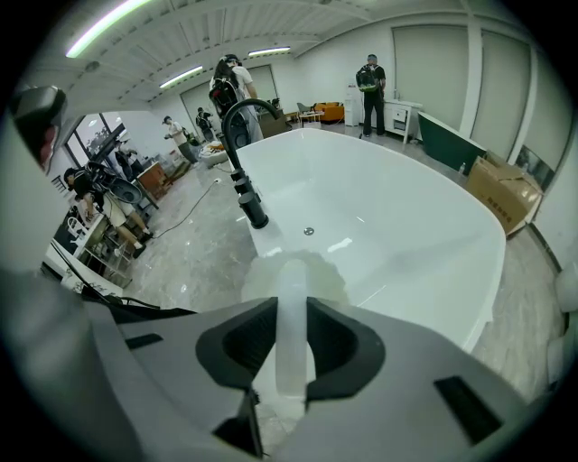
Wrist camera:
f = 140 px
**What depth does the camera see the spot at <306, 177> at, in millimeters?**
Around 1270 millimeters.

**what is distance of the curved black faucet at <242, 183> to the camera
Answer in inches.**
13.7 inches, roughly.

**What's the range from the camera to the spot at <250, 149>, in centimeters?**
About 99.9 centimeters from the camera.

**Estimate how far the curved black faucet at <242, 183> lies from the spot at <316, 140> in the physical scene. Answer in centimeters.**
92.2 centimeters

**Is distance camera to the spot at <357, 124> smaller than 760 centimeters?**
Yes.

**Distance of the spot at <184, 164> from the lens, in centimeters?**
That's 357.1 centimeters.

